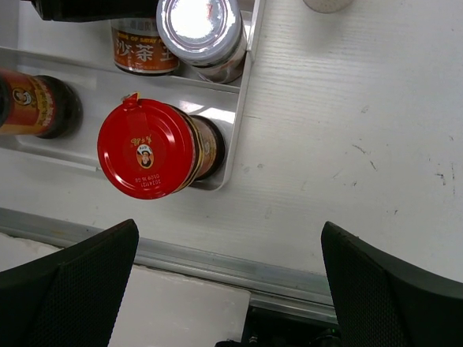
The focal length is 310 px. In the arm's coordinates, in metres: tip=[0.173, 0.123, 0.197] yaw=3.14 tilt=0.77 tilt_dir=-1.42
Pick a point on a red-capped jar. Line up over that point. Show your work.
Red-capped jar: at (156, 149)
Where the gripper would land: (261, 187)
Error right in the image ≈ -0.054 m
Error up in the image ≈ 0.038 m
Image right, in the arm's axes = (cos(yaw), sin(yaw)) = (cos(3.14), sin(3.14)) = (-1.000, 0.002)
Image up, in the arm's axes = (-sin(yaw), cos(yaw)) = (-0.002, -1.000)
Move = error right * image right + error up * image up = -0.054 * (-1.000, 0.002) + 0.038 * (-0.002, -1.000) = (0.054, -0.038) m
New position = tip + move = (0.173, 0.123) + (0.054, -0.038) = (0.227, 0.085) m
Length of the move = sqrt(0.054^2 + (-0.038)^2) = 0.066 m
Lined up before the move (within 0.02 m)? 0.066 >= 0.02, so no
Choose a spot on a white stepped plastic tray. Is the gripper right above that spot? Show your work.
White stepped plastic tray: at (72, 53)
Where the gripper would land: (261, 187)
Error right in the image ≈ -0.206 m
Error up in the image ≈ 0.144 m
Image right, in the arm's axes = (cos(yaw), sin(yaw)) = (cos(3.14), sin(3.14)) = (-1.000, 0.002)
Image up, in the arm's axes = (-sin(yaw), cos(yaw)) = (-0.002, -1.000)
Move = error right * image right + error up * image up = -0.206 * (-1.000, 0.002) + 0.144 * (-0.002, -1.000) = (0.206, -0.144) m
New position = tip + move = (0.173, 0.123) + (0.206, -0.144) = (0.379, -0.021) m
Length of the move = sqrt(0.206^2 + (-0.144)^2) = 0.251 m
Lined up (within 0.02 m)? 0.251 >= 0.02, so no
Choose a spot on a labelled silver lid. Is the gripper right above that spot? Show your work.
Labelled silver lid: at (199, 31)
Where the gripper would land: (261, 187)
Error right in the image ≈ -0.037 m
Error up in the image ≈ 0.123 m
Image right, in the arm's axes = (cos(yaw), sin(yaw)) = (cos(3.14), sin(3.14)) = (-1.000, 0.002)
Image up, in the arm's axes = (-sin(yaw), cos(yaw)) = (-0.002, -1.000)
Move = error right * image right + error up * image up = -0.037 * (-1.000, 0.002) + 0.123 * (-0.002, -1.000) = (0.037, -0.123) m
New position = tip + move = (0.173, 0.123) + (0.037, -0.123) = (0.210, 0.000) m
Length of the move = sqrt(0.037^2 + (-0.123)^2) = 0.128 m
Lined up (within 0.02 m)? 0.128 >= 0.02, so no
